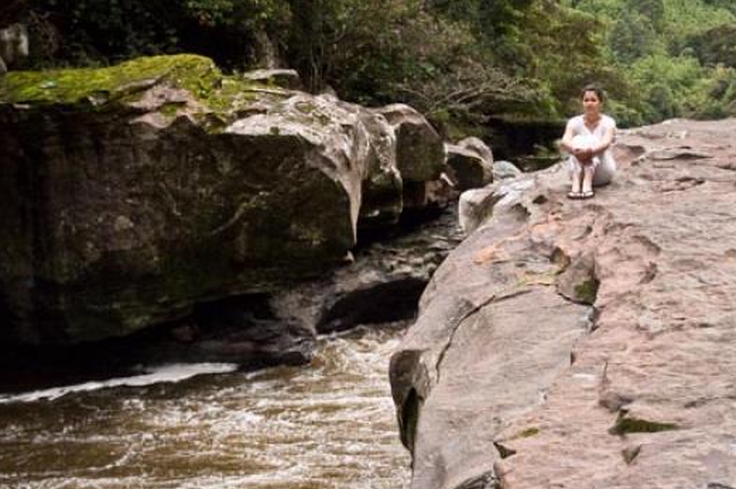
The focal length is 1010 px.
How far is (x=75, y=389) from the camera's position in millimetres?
10654

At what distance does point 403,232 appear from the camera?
1431 cm

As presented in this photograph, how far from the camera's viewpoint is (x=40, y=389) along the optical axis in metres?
10.7

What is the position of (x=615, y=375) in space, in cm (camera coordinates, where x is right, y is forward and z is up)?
(88, 353, -46)

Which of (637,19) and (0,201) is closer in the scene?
(0,201)

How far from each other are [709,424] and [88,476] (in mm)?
5828

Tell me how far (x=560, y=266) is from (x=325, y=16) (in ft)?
43.4

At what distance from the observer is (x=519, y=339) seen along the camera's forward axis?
4.42 metres

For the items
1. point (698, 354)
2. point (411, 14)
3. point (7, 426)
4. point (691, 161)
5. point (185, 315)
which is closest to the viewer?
point (698, 354)

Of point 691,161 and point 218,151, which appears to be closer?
point 691,161

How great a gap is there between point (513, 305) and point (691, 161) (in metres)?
3.27

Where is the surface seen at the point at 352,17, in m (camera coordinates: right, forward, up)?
(-0.28, 18.51, 4.11)

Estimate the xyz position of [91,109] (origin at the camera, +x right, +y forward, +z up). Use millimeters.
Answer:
(-2687, 9954, 1307)

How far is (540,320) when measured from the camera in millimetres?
4629

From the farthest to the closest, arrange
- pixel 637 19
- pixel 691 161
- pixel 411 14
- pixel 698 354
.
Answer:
pixel 637 19 → pixel 411 14 → pixel 691 161 → pixel 698 354

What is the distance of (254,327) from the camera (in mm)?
11460

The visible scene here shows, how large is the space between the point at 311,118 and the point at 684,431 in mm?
8273

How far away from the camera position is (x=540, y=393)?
3709 mm

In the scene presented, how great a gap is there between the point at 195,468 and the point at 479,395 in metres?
4.34

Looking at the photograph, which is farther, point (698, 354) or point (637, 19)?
point (637, 19)

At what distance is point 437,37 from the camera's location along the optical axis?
20236mm

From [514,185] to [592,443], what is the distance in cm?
564

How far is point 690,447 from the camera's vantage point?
2.84 metres
